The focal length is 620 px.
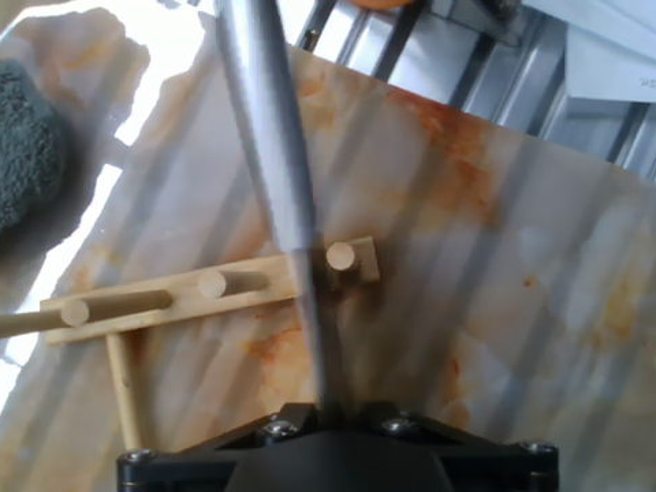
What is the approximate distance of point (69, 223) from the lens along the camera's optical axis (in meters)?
0.31

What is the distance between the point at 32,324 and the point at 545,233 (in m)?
0.23

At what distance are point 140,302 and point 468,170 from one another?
0.528ft

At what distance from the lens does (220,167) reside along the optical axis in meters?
0.30

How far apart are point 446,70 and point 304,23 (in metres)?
0.07

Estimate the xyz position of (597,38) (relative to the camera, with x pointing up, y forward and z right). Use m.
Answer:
(0.096, 0.284, 0.126)

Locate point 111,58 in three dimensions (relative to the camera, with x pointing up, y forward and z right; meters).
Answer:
(0.092, 0.308, -0.106)

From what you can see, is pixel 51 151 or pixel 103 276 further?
pixel 103 276

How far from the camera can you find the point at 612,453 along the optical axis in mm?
286

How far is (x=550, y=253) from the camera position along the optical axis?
0.29 metres

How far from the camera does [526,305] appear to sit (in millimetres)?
291

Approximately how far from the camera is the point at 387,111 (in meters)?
0.30

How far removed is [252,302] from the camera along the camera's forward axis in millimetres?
285

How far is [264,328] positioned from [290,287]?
1.20 inches

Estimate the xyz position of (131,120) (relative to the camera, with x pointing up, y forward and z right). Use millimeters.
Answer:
(61, 307, -96)

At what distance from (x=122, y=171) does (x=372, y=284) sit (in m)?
0.13

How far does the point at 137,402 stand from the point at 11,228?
105 millimetres

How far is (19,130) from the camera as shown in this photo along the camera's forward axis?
27.5 cm

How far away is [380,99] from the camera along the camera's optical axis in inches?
11.81

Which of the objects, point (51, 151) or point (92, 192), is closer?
point (51, 151)
